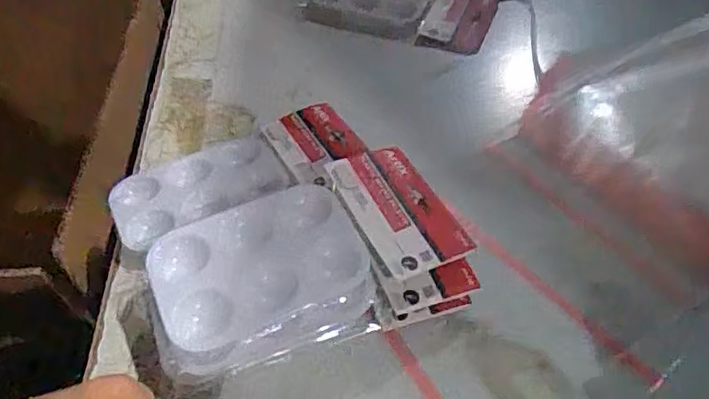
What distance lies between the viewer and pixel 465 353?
1.171ft

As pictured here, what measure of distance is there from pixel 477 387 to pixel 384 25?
0.367 metres

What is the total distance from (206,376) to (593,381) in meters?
0.231

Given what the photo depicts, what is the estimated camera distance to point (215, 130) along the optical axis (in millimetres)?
498

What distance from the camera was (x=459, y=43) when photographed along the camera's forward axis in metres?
0.586

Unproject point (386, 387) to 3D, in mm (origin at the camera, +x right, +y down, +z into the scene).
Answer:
(20, 113, 344)

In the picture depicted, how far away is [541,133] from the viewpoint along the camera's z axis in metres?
0.471

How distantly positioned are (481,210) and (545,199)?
2.00 inches

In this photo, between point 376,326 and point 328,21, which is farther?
point 328,21

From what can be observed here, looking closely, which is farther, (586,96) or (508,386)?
(586,96)

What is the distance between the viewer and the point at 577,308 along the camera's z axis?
0.378 meters

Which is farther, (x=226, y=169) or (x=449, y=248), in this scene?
(x=226, y=169)

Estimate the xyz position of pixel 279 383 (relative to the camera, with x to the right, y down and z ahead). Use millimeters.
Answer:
(-44, 108, 339)

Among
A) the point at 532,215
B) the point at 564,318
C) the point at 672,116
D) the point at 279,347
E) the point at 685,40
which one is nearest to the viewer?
the point at 279,347

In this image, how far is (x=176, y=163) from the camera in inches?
18.07

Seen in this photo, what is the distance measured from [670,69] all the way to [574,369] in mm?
318

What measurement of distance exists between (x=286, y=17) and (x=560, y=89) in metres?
0.289

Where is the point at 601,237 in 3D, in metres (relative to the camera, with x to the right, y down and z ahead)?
(0.181, 0.028, 0.411)

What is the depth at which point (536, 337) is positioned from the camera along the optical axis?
363mm

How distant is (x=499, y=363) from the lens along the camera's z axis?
354mm

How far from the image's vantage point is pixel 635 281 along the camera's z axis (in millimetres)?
390

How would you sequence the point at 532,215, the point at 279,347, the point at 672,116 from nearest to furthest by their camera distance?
the point at 279,347
the point at 532,215
the point at 672,116

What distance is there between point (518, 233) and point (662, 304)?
0.106 meters
